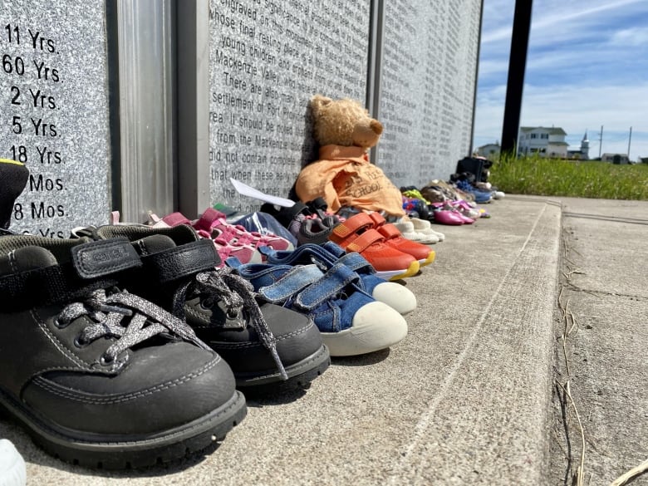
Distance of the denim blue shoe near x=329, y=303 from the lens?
44.2 centimetres
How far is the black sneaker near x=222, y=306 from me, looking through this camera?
38.6 centimetres
